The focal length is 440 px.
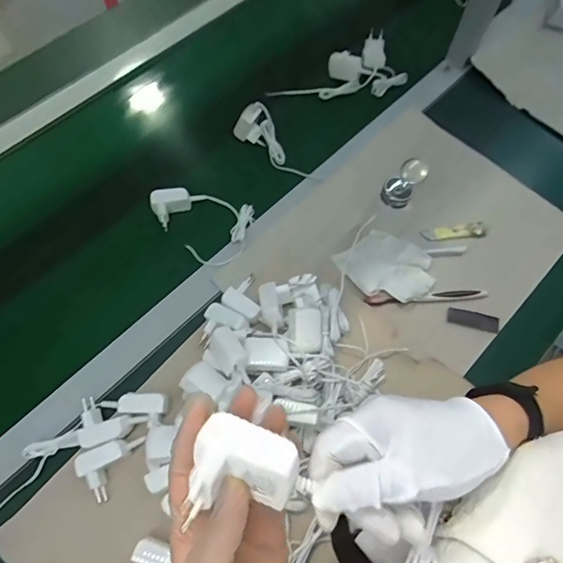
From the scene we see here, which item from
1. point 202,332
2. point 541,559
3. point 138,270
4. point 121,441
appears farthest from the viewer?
point 138,270

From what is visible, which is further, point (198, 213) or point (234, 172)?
point (234, 172)

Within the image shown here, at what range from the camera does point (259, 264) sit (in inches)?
26.92

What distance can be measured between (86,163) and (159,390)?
50.1 cm

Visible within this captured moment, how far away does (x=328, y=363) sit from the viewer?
22.47 inches

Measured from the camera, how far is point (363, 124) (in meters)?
0.875

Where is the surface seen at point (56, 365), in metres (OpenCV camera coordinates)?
(-0.321, 0.120, 0.635)

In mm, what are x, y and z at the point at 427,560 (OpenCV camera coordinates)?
(92, 175, 279)

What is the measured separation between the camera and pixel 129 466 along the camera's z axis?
0.570 metres

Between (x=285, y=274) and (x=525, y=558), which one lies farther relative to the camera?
(x=285, y=274)

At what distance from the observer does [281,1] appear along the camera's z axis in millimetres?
1050

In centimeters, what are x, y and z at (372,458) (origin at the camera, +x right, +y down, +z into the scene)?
(5.3, 10.3, 26.0)

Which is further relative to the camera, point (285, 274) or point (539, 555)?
point (285, 274)

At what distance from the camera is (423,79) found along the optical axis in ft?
2.860

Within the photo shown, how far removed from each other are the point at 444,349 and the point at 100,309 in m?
0.506

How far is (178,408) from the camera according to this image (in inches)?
23.28

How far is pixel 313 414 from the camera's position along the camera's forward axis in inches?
20.56

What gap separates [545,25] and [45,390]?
1217mm

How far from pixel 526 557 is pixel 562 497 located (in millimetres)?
39

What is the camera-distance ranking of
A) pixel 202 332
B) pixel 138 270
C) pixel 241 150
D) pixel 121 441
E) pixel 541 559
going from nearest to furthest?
pixel 541 559 → pixel 121 441 → pixel 202 332 → pixel 138 270 → pixel 241 150

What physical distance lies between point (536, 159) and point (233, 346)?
63.9 centimetres

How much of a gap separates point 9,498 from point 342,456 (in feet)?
1.587

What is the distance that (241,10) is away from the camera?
109.9 cm
